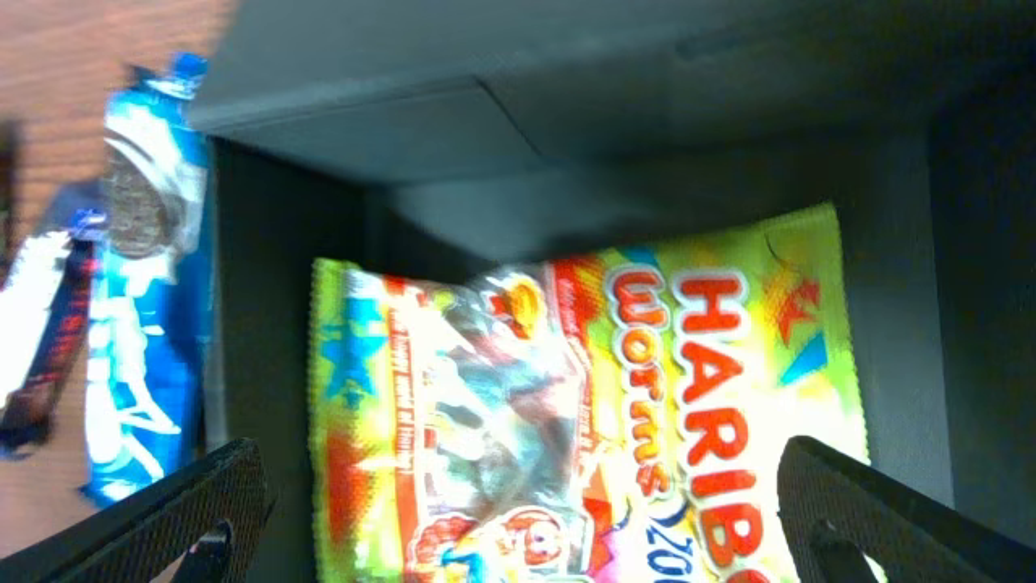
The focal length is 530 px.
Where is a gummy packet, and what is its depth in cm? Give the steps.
Location: (559, 407)
Endpoints: (312, 446), (857, 387)
Span in the image = √((857 - 312)² + (446 - 387)²) = 548 px
True span ≈ 16.8 cm
Distance = focal length × true span / span in the image = 530 × 16.8 / 548 = 16.2 cm
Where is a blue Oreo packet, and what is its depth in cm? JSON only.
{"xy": [152, 280], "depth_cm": 19.4}
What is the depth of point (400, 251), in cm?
20.4
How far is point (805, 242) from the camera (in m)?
0.161
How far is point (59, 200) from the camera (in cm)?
23.0
